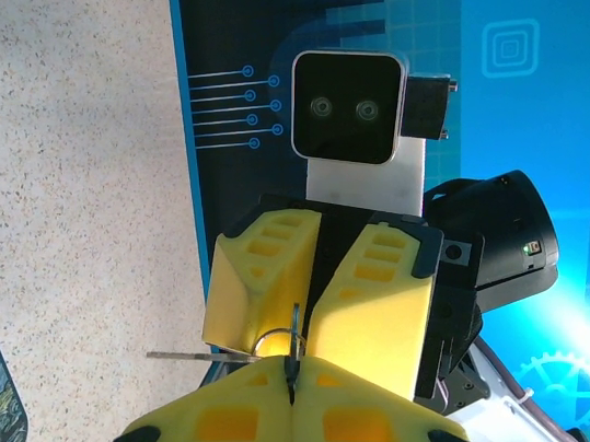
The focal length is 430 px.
The camera sees the point at column 139, row 163 at a depth of 0.483 m.
The real-world distance between the point at column 170, row 363 and the point at column 66, row 325 is approximately 0.221 m.
Seen from the camera, of the point at column 170, row 363 and the point at column 66, row 325 the further one is the point at column 170, row 363.
Looking through the camera, the point at column 19, row 244 is about 0.293 m away.
From the lens, the point at column 146, row 216 is about 0.491 m away.
Along the camera's viewing axis, the point at column 416, row 300 is 0.110 m out.
